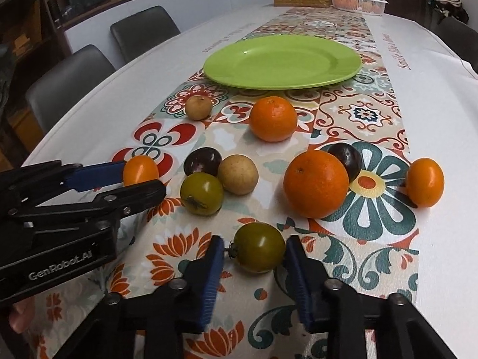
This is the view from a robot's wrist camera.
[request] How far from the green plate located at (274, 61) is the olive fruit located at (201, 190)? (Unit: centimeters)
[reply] 24.6 centimeters
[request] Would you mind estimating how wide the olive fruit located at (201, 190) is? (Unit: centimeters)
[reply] 2.8 centimeters
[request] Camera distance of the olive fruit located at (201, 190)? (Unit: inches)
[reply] 5.3 inches
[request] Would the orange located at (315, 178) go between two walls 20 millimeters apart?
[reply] no
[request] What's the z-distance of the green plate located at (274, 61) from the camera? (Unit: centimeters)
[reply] 29.3 centimeters
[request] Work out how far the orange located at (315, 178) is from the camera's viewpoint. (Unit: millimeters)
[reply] 118 millimeters
